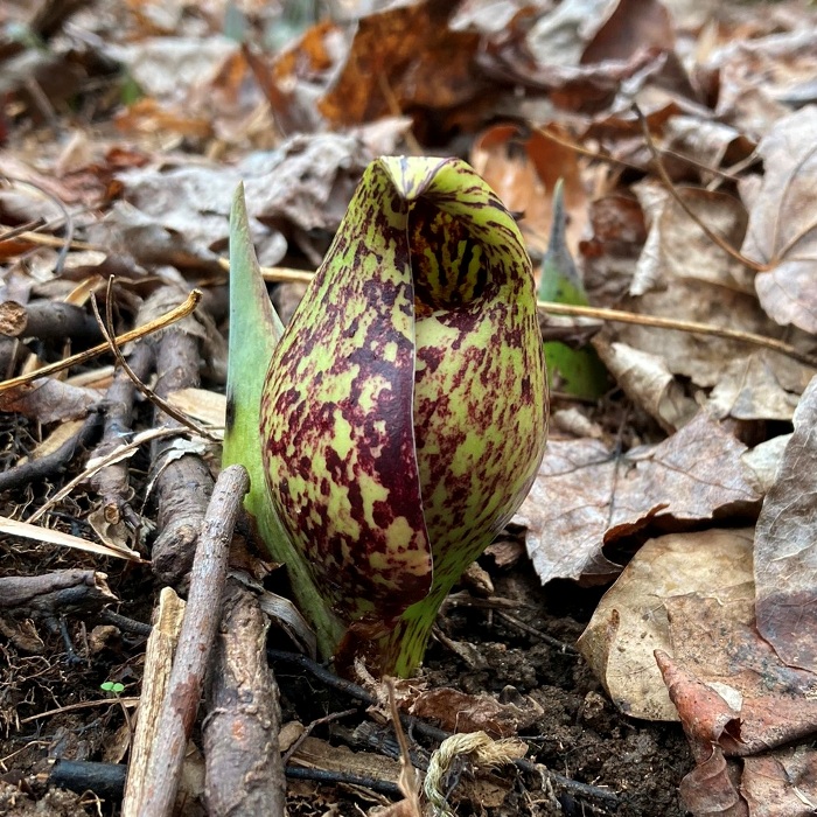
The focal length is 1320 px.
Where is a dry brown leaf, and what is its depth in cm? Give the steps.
Location: (628, 494)
Edges: (525, 533), (745, 449)
Span in the image = √((745 − 525)² + (533 − 449)²) = 235 px
True span ≈ 6.3 cm
Distance from the camera = focal length × true span / span in the image = 1320 × 6.3 / 235 = 35.4 cm
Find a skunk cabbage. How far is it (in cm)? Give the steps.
Location: (400, 406)
Edges: (348, 662), (446, 161)
Span in the image = √((446 − 348)² + (662 − 161)²) = 510 px
True span ≈ 10.0 cm
Distance from the camera = focal length × true span / span in the image = 1320 × 10.0 / 510 = 25.9 cm
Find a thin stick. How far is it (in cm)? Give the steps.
Location: (679, 327)
Edges: (537, 301), (815, 360)
Span in the image = √((815 − 537)² + (360 − 301)²) = 284 px
True span ≈ 8.4 cm
Distance from the camera = focal length × true span / span in the image = 1320 × 8.4 / 284 = 39.0 cm
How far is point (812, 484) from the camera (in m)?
0.319
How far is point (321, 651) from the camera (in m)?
0.291
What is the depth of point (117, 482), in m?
0.307
